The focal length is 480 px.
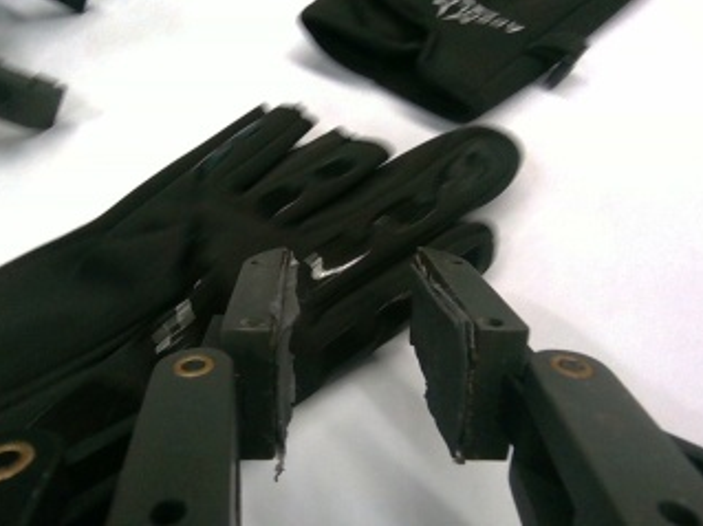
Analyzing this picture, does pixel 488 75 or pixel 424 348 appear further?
pixel 488 75

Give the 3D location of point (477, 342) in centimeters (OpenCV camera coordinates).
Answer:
(1.8, 1.2, 7.3)

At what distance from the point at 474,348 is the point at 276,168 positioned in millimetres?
117

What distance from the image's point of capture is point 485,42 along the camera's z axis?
179 millimetres

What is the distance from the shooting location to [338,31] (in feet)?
0.631

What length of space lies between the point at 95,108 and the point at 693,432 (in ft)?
0.771

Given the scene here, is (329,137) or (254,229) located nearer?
(254,229)

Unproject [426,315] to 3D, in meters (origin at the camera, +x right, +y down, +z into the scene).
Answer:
(0.014, 0.010, 0.092)

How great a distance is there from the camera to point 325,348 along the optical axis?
4.60 inches

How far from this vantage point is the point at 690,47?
0.622 ft

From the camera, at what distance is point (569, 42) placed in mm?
176

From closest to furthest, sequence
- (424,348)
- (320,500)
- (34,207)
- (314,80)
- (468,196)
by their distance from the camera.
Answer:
(424,348), (320,500), (468,196), (34,207), (314,80)

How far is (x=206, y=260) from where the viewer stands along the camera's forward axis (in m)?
0.147

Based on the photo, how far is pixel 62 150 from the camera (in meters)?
0.188

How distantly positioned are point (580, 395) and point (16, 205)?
0.197 m

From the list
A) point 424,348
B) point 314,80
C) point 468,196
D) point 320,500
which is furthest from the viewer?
point 314,80

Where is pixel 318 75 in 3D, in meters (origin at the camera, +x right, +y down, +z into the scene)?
(-0.014, -0.078, 0.199)

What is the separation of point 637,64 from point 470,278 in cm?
15.1

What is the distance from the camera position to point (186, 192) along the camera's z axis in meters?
0.167

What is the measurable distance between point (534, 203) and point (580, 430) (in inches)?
4.31

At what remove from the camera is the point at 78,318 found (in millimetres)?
136

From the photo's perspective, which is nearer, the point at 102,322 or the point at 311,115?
the point at 102,322
